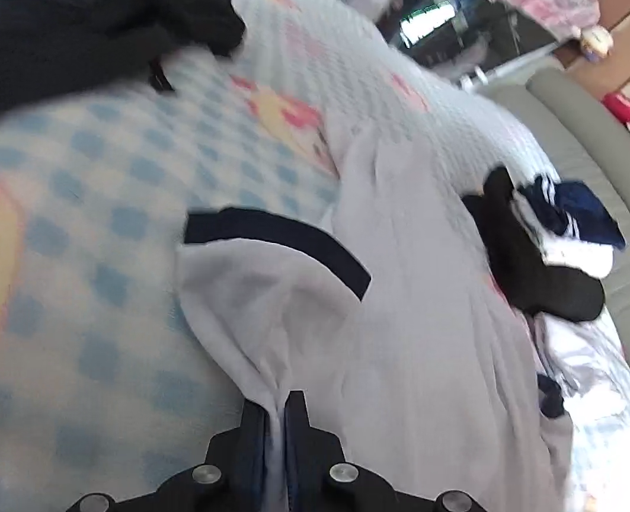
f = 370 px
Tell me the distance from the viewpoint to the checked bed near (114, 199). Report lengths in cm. 12.9 cm, roughly.
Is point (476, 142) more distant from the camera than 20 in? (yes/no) yes
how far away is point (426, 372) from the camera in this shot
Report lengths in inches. Close to 6.8 in.
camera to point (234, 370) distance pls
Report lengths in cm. Looks like 11.3 cm.
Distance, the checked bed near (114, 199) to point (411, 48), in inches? About 85.6 in, straight-line.
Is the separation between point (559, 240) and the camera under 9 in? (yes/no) no
